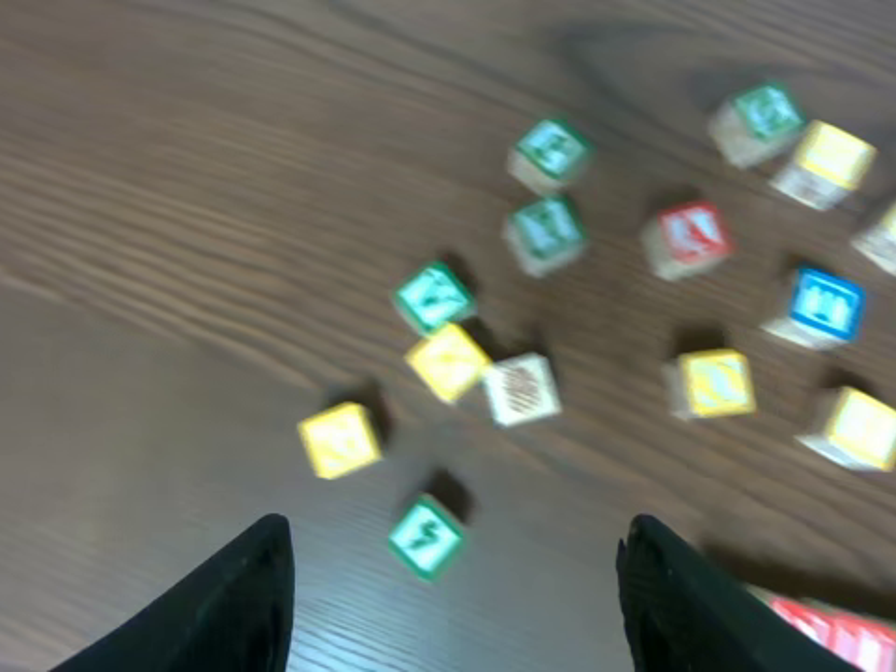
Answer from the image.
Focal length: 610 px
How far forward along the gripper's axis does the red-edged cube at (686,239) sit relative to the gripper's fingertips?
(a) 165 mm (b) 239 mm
b

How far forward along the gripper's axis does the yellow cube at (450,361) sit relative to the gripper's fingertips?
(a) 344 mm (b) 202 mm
b

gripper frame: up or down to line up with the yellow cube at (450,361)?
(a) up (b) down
b

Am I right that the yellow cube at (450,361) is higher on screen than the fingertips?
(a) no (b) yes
b

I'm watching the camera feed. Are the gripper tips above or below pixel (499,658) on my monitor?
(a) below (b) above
b

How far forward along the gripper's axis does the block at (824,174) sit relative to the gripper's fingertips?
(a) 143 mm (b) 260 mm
b

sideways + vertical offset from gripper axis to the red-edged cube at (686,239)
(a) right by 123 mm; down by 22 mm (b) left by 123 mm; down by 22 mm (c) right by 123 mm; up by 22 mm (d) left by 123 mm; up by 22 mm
a

